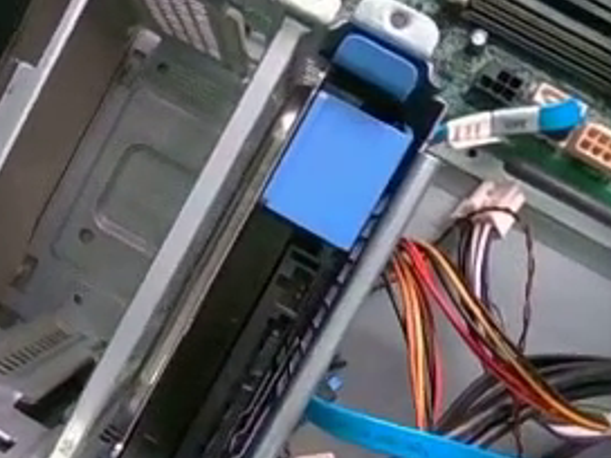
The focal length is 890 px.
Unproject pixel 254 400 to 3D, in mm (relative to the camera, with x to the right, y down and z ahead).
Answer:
(-11, 37, 190)

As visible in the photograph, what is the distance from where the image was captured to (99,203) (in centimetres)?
33.6

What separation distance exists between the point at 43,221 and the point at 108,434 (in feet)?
0.528

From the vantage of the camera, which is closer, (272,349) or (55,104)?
(272,349)

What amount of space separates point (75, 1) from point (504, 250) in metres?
0.209

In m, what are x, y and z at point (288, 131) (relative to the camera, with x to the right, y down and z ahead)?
(-0.004, -0.021, 0.191)

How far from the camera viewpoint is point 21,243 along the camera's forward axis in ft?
1.035

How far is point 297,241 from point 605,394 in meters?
0.146

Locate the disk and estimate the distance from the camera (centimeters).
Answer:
[219,371], 18.6 centimeters

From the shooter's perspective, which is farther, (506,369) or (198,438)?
(506,369)

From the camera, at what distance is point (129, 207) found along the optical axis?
337 mm

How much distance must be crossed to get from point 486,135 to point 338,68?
10.5 centimetres

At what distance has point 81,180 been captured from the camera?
1.097 ft

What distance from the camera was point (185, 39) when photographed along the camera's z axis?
12.31 inches

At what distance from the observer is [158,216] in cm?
33.7

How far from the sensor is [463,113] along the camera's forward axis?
0.324 meters

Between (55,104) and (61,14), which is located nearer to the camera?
(61,14)

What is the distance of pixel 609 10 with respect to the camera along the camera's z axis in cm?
32.1
